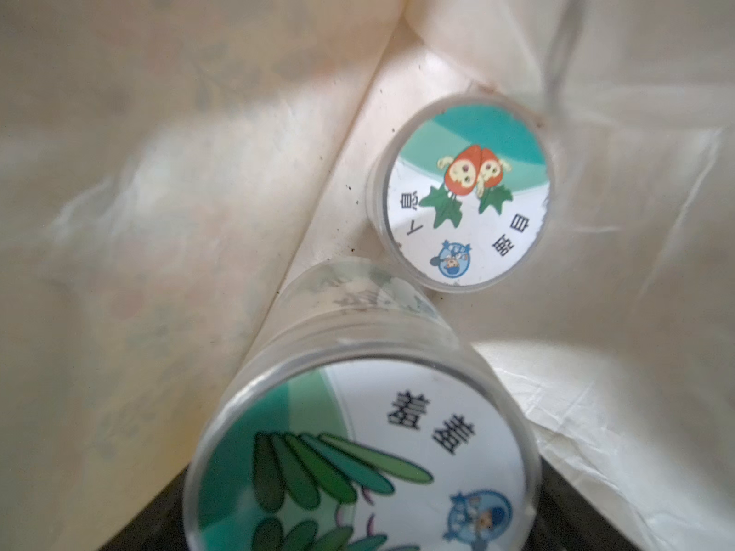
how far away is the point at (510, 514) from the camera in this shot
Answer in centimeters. 6.8
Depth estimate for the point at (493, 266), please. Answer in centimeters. 12.6
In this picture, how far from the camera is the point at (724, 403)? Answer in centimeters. 14.6
